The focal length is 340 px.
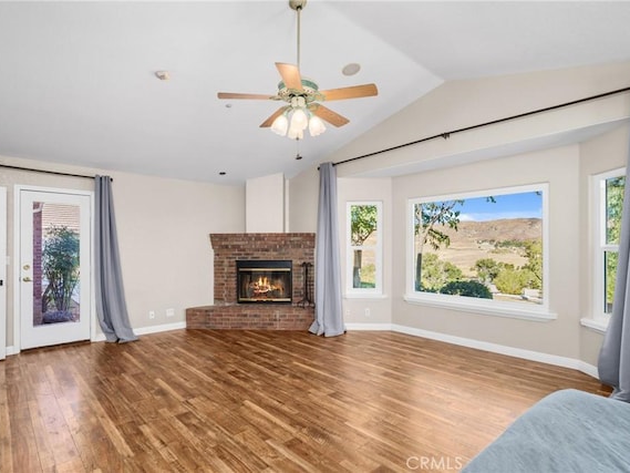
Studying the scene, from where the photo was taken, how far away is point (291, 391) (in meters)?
3.08

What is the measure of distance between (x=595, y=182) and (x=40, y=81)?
212 inches

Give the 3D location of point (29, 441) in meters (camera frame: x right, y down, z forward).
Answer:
(-1.98, 1.42, 2.27)

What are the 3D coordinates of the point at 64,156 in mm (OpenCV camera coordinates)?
(-3247, -1034, 4252)

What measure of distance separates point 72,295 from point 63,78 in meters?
3.01

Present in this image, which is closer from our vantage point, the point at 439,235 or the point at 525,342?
the point at 525,342

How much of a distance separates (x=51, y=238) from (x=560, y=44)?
19.9 feet

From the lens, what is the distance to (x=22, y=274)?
418cm

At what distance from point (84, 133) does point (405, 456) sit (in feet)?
14.5

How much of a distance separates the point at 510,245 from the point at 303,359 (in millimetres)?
2950

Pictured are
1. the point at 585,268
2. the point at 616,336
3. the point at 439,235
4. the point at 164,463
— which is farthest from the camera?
the point at 439,235

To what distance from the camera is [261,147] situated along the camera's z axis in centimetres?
486

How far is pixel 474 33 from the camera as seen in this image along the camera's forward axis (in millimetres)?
2949

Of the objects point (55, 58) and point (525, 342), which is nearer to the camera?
point (55, 58)

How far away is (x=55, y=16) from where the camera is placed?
2.27 metres

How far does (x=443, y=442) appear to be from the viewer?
2321mm

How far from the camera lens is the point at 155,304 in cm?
528

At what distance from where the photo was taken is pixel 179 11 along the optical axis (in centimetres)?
239

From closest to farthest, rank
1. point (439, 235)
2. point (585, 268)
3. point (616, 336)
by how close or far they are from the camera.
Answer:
point (616, 336) < point (585, 268) < point (439, 235)

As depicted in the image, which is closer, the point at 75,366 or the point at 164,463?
the point at 164,463

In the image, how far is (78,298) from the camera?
4.60 metres

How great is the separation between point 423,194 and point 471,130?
1.26 meters

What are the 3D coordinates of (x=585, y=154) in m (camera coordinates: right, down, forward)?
(2.83, -0.86, 3.65)
